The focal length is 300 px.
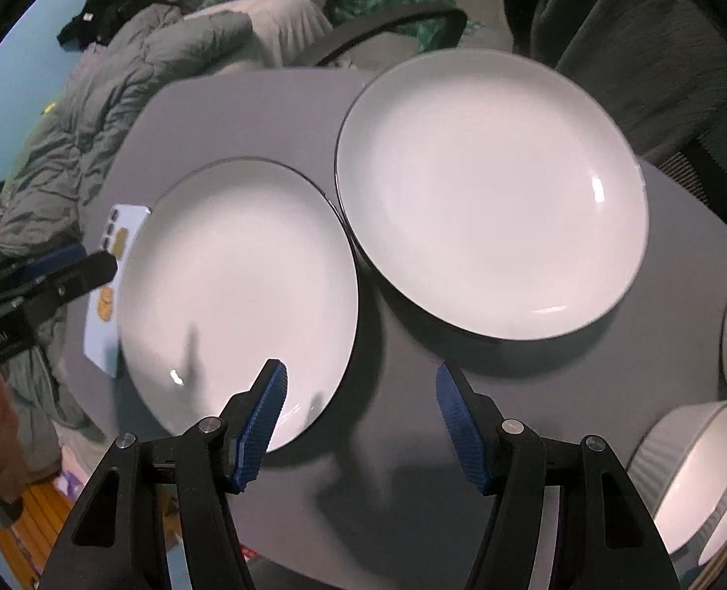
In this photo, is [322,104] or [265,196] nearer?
[265,196]

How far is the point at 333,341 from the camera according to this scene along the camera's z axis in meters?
0.145

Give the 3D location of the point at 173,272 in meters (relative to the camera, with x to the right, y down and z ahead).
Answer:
(-0.125, -0.015, 0.171)

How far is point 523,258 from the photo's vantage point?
13.7cm

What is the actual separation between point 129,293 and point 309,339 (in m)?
0.128

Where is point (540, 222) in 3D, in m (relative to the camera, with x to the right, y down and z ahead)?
(0.093, -0.038, 0.137)

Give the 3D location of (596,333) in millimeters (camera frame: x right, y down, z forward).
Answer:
(133, 22, 134)

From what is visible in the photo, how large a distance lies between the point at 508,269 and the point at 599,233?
0.057 meters

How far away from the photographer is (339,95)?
0.181 meters

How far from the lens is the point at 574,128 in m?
0.122

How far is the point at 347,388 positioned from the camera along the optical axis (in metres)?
0.156

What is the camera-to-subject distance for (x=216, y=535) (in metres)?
0.040

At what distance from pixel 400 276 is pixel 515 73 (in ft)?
0.467

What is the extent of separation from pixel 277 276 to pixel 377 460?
11.9 centimetres

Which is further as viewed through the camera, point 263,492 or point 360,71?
point 360,71

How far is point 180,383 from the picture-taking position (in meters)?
0.164

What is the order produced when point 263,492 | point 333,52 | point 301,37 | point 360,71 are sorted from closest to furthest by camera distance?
point 263,492 → point 360,71 → point 333,52 → point 301,37

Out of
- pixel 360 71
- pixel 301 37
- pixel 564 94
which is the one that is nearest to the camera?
pixel 564 94

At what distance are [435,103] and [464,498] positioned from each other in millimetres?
225

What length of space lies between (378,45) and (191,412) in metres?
1.339

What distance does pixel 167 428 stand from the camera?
0.451 ft

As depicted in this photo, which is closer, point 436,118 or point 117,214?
point 436,118

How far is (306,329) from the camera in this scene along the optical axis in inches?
6.42
